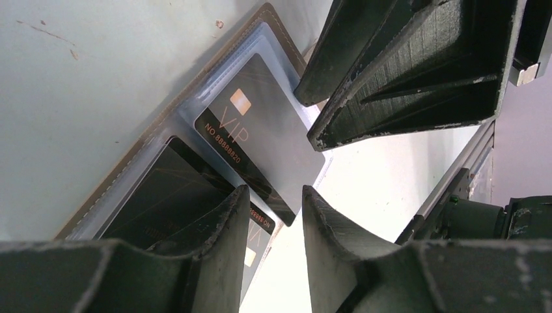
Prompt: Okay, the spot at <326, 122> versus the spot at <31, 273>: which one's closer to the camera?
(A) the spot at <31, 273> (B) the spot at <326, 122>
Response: (A)

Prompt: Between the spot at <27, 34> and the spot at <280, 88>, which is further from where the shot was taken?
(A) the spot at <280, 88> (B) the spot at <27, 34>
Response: (A)

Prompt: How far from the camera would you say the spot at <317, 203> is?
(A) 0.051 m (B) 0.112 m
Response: (B)

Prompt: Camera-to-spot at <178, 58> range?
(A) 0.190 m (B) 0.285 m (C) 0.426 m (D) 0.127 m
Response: (D)

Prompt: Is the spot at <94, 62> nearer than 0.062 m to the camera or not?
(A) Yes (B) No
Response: (B)

